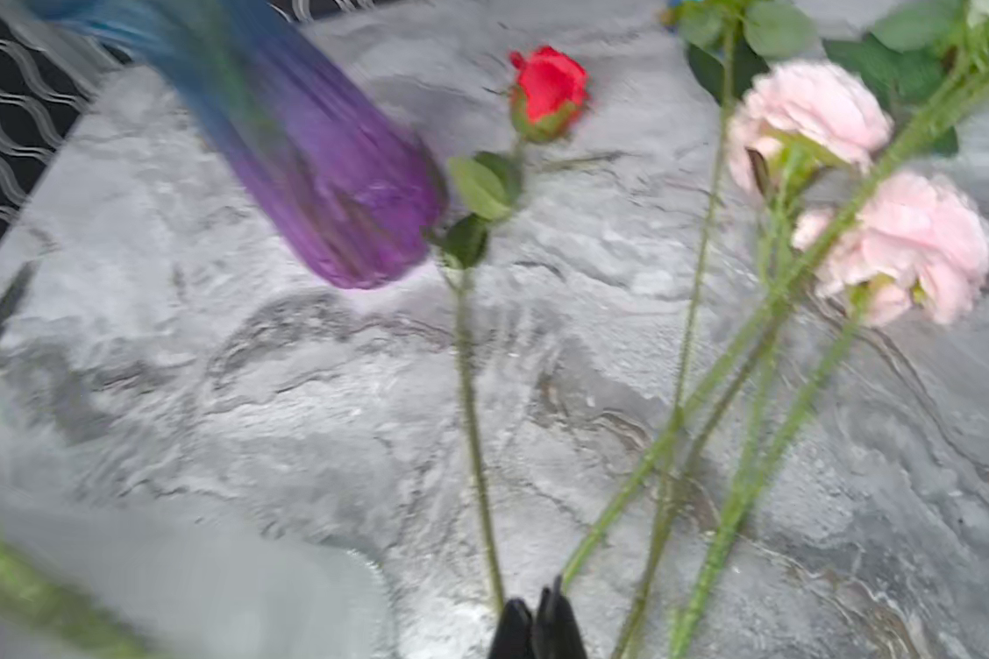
<question>Would shifting the gripper slightly rightward, as seen by the camera, bring it nearer to the blue-to-purple vase?</question>
<answer>no</answer>
<question>To line the blue-to-purple vase up horizontally with the tall flower located at [914, 249] in the image, which way should it not slide, left or right?</question>
<answer>left</answer>
<question>After spinning the image half a turn, is the tall flower located at [914, 249] on the right-hand side?</question>
<answer>no</answer>
